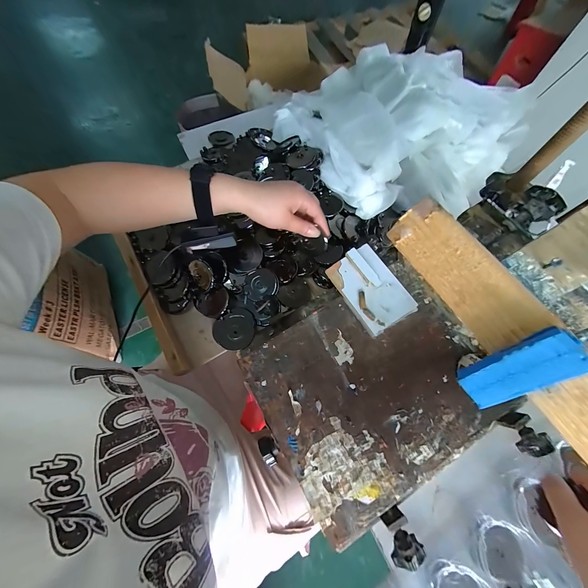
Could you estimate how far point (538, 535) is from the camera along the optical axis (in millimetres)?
310

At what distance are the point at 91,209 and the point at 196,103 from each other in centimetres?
82.9

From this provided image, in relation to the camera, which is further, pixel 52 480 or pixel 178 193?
pixel 178 193

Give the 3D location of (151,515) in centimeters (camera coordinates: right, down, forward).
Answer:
(-11.2, 17.4, 19.9)

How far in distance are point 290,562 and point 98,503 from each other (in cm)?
106.1

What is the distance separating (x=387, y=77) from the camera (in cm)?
45.0

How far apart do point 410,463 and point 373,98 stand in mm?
546

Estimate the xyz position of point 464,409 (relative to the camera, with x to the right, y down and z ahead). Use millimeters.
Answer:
(214, 145, 318)

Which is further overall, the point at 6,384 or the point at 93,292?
the point at 93,292

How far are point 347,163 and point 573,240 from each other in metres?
0.31

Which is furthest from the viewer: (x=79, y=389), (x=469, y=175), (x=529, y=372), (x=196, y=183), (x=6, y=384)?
(x=469, y=175)

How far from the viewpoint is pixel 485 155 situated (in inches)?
18.83

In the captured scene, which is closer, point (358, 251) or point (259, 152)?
point (358, 251)

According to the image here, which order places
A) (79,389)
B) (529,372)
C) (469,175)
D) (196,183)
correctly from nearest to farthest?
(529,372), (79,389), (196,183), (469,175)

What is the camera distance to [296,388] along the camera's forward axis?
1.090 ft

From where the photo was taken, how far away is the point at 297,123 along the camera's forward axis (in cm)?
51.2

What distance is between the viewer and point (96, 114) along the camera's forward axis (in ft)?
5.83

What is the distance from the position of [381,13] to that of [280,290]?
2619mm

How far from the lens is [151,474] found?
0.734 ft

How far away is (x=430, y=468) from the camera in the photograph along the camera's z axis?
0.30 meters

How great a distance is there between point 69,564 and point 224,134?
697 millimetres

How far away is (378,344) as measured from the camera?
348mm

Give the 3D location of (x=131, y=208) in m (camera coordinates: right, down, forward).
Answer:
(-0.191, -0.100, 0.297)
